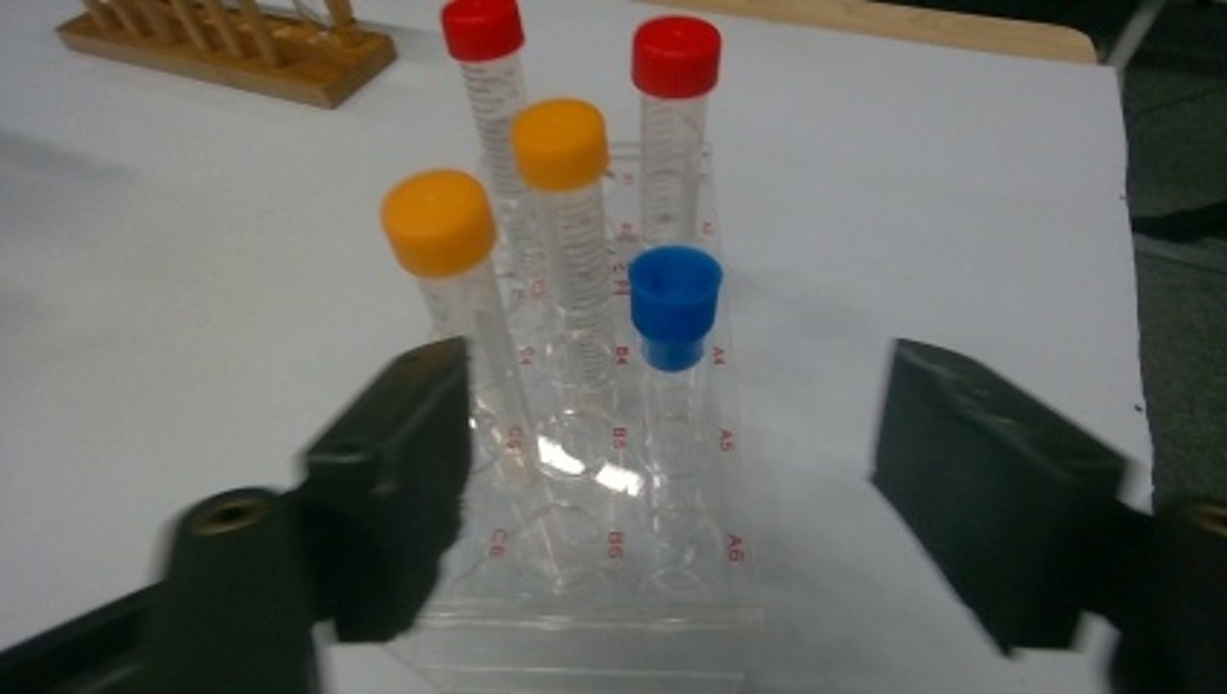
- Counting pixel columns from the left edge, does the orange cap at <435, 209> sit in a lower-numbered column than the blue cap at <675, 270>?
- yes
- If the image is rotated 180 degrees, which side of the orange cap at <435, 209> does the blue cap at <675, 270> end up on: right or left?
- left
